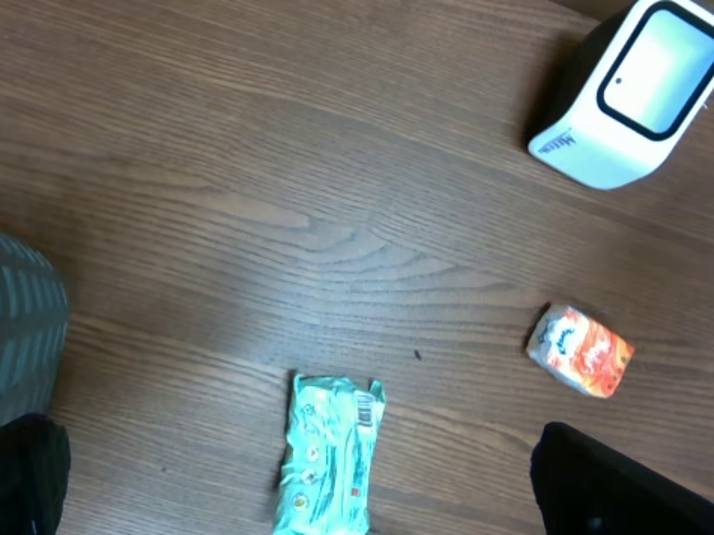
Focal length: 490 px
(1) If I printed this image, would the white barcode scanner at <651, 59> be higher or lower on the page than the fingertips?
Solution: The white barcode scanner at <651, 59> is higher in the image.
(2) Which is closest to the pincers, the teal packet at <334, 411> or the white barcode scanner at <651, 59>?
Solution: Pretty sure it's the teal packet.
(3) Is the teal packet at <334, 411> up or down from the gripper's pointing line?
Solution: It's down.
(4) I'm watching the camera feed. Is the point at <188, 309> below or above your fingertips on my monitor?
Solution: The point at <188, 309> appears above the fingertips in the shot.
